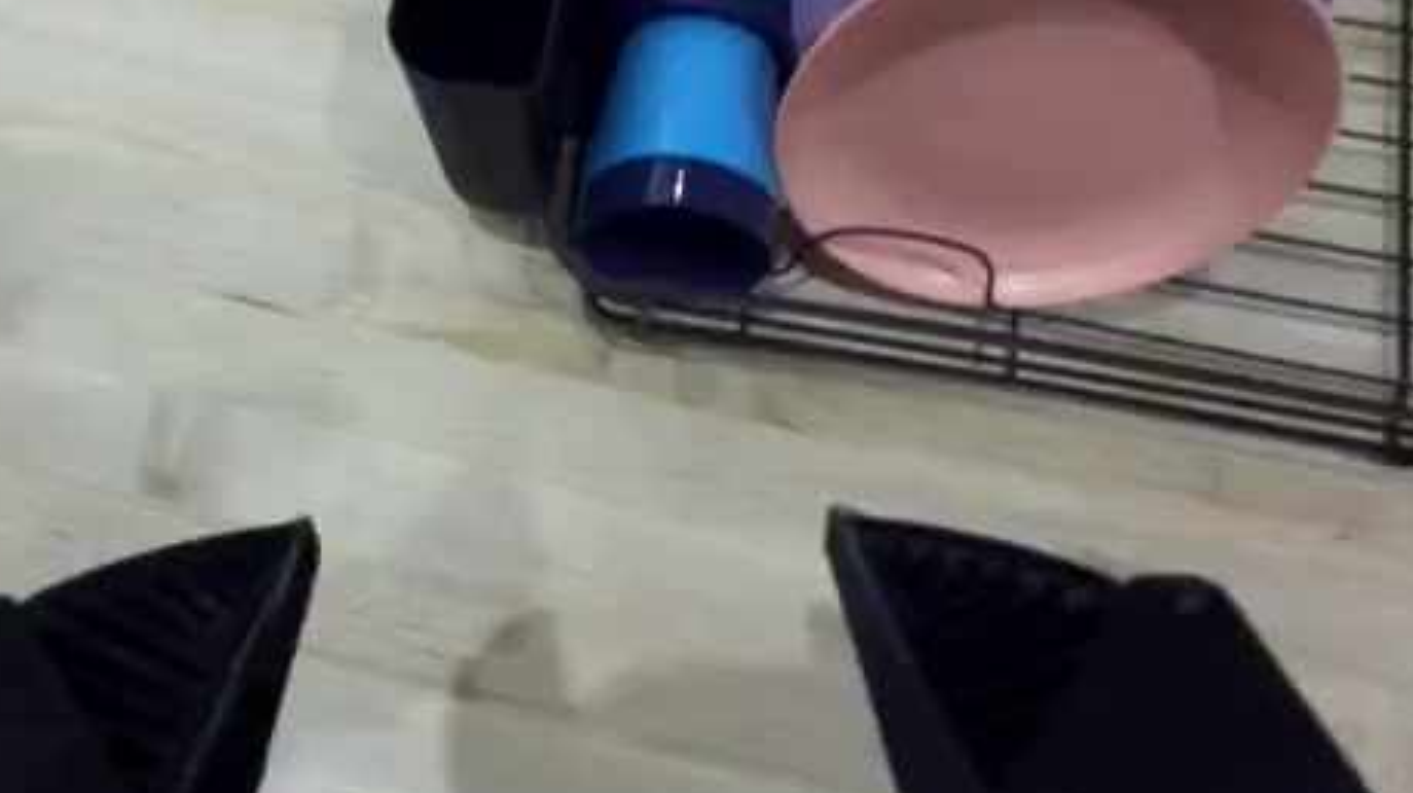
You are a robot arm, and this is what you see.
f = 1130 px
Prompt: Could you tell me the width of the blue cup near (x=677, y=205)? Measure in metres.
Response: The width across the blue cup near (x=677, y=205) works out to 0.067 m.

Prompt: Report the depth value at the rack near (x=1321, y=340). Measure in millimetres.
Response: From the lens, the rack near (x=1321, y=340) is about 475 mm away.

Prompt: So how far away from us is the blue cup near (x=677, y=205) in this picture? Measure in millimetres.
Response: The blue cup near (x=677, y=205) lies at roughly 389 mm from the camera.

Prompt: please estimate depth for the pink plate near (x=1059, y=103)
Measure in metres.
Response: Measured from the camera, the pink plate near (x=1059, y=103) is 0.387 m away.

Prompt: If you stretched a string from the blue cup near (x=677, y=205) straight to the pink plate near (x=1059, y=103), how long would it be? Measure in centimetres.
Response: The distance separating the blue cup near (x=677, y=205) and the pink plate near (x=1059, y=103) is roughly 13.5 cm.

